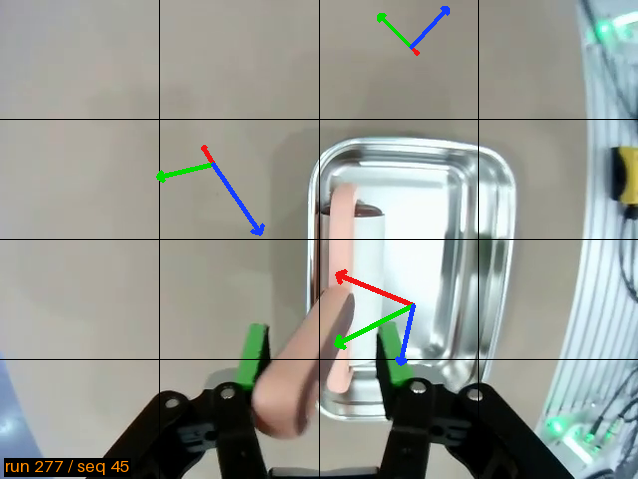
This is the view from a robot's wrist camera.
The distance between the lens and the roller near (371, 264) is 21 centimeters.
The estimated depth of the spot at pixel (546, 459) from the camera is 7 centimeters.
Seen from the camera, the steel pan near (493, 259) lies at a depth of 22 centimeters.
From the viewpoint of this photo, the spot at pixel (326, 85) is 24 centimeters away.
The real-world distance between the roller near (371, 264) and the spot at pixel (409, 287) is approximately 7 centimeters.
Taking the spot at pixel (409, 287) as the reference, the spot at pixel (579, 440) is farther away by 17 centimeters.
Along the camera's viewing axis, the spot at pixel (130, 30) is 22 centimeters out.
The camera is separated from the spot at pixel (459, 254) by 26 centimeters.
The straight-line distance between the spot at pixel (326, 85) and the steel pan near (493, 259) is 17 centimeters.
